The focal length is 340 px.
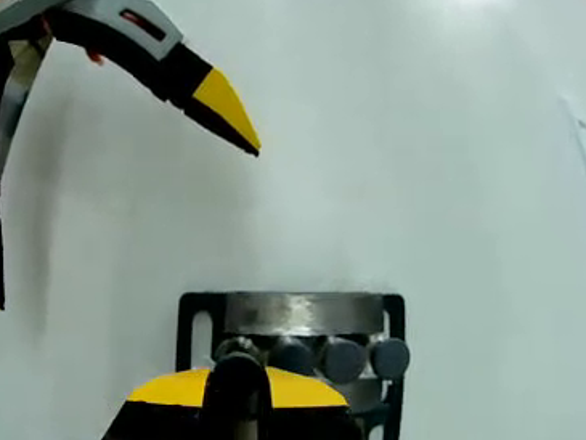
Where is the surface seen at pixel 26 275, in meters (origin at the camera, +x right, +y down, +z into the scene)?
(-0.179, 0.041, 0.180)

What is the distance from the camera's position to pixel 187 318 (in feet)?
0.612

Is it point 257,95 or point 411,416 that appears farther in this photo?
point 257,95

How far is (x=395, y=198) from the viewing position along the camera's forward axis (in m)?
0.232

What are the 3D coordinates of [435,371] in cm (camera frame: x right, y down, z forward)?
(10.1, 10.1, 20.2)

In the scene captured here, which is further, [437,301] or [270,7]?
[270,7]

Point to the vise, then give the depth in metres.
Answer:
(203, 321), 0.190 metres

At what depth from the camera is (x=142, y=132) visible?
0.221m

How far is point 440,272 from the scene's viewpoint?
22.2 centimetres

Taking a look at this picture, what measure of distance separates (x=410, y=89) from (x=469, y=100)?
6.5cm

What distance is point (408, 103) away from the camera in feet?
0.851

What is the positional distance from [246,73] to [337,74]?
2.90 inches

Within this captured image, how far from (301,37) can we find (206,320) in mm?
237

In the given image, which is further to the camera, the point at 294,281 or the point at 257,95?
the point at 257,95

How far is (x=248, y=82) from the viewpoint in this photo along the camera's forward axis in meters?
0.244

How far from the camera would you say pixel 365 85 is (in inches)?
10.17

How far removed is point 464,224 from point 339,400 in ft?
0.640

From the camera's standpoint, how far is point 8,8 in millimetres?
82
